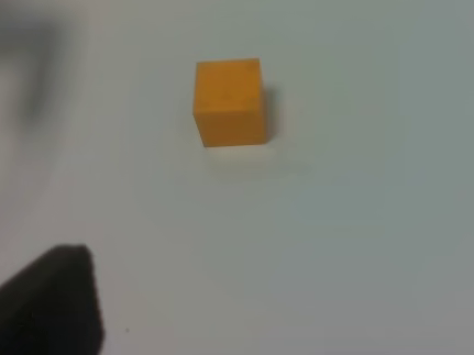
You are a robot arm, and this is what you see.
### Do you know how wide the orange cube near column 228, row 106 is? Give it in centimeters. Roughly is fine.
~4 cm.

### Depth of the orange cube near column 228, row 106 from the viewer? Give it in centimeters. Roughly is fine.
~38 cm.

